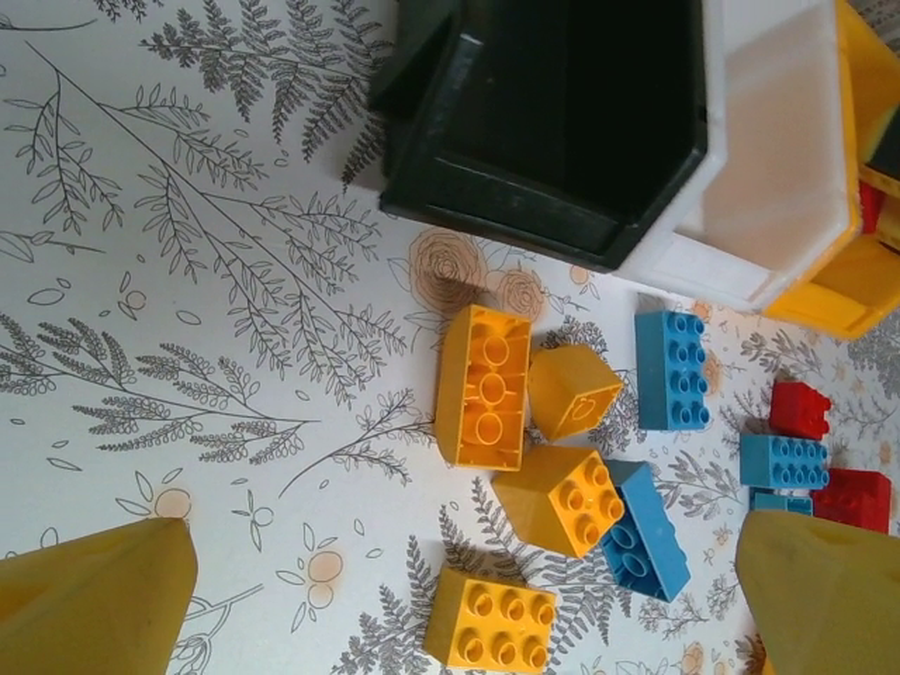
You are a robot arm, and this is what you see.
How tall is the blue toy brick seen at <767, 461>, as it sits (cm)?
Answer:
It's 2.5 centimetres tall.
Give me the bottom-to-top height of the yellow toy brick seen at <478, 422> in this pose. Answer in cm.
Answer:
I'd say 2.3 centimetres.
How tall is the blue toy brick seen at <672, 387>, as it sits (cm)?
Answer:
It's 2.4 centimetres tall.
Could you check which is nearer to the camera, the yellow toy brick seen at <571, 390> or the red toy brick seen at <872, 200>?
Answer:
The yellow toy brick is in front.
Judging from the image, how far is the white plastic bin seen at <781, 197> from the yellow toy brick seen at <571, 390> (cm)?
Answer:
They're about 18.3 centimetres apart.
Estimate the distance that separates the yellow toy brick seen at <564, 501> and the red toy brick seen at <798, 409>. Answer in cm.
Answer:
About 23.2 centimetres, straight-line.
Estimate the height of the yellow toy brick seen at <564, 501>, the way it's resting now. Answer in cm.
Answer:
Its top is 4.3 centimetres up.
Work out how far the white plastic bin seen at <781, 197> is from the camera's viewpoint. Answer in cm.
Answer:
It's about 30.7 centimetres away.
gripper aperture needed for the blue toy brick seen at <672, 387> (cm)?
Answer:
Approximately 3.7 centimetres.
